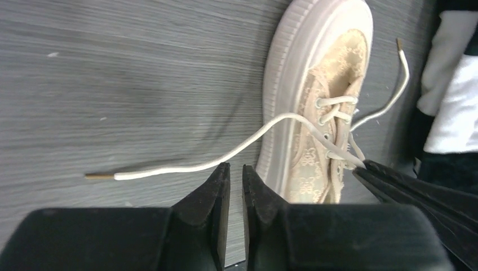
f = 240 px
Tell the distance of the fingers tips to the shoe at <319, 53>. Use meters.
0.107

